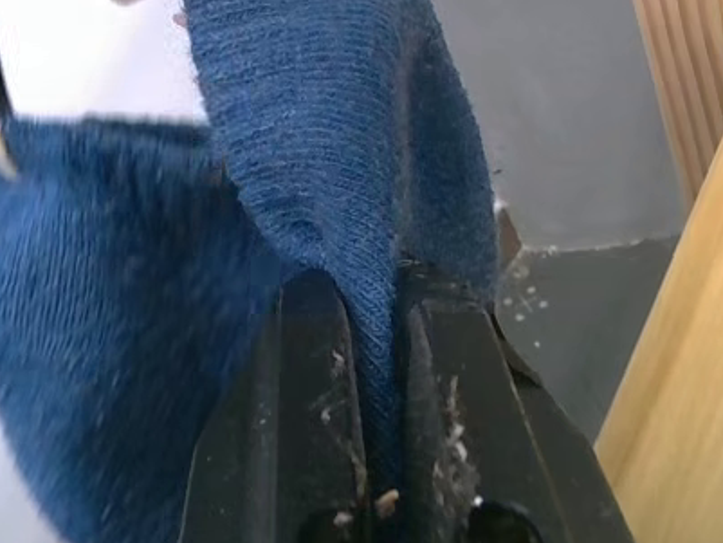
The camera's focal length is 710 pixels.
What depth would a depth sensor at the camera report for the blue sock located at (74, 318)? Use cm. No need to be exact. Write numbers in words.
Nine centimetres
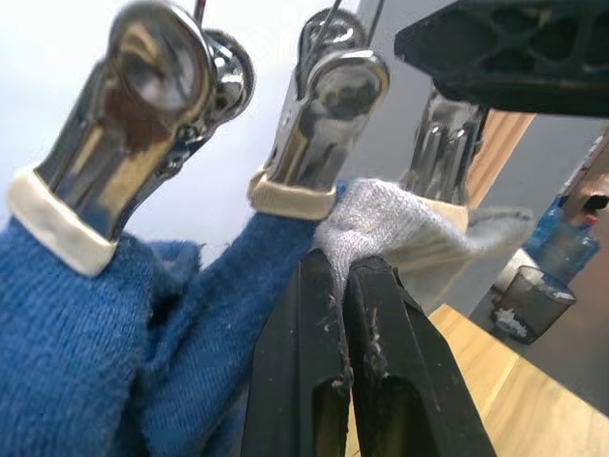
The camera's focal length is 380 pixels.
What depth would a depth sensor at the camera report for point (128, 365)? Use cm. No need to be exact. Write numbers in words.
Seven centimetres
